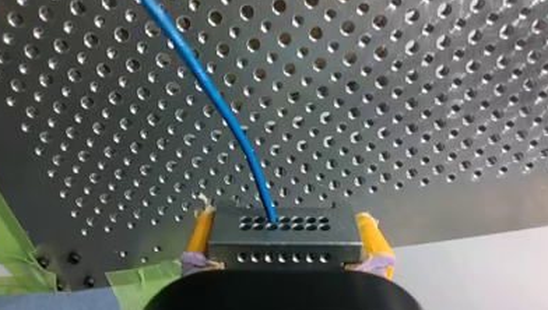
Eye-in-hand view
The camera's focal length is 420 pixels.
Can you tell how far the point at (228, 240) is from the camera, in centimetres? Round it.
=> I'd say 11 centimetres.
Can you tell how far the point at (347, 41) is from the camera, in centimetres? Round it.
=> I'd say 27 centimetres.
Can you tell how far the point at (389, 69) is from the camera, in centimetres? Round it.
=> I'd say 28 centimetres.
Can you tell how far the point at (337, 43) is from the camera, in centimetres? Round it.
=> I'd say 27 centimetres.
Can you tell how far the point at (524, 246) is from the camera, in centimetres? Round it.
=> I'd say 37 centimetres.
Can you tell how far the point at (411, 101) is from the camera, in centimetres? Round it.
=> I'd say 30 centimetres.
